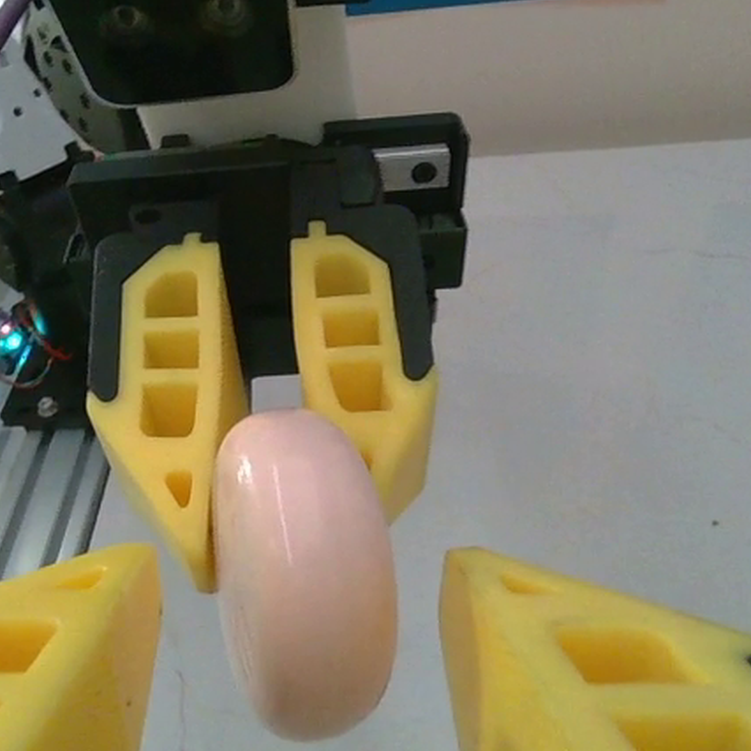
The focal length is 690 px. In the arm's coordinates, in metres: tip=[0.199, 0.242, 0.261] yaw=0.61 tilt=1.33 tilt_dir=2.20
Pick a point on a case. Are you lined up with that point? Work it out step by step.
Case: at (304, 605)
Where the gripper would land if it went straight down: (300, 579)
Error right in the image ≈ 0.001 m
Error up in the image ≈ -0.008 m
Image right, in the arm's axes = (cos(yaw), sin(yaw)) = (cos(0.61), sin(0.61)) = (0.820, 0.573)
Image up, in the arm's axes = (-sin(yaw), cos(yaw)) = (-0.573, 0.820)
Move = error right × image right + error up × image up = 0.001 × (0.820, 0.573) + (-0.008) × (-0.573, 0.820) = (0.005, -0.006) m
Goal = tip + move = (0.199, 0.242) + (0.005, -0.006) = (0.204, 0.236) m
Length of the move = √(0.005² + (-0.006)²) = 0.008 m
Lined up (within 0.02 m)? 0.008 < 0.02, so yes
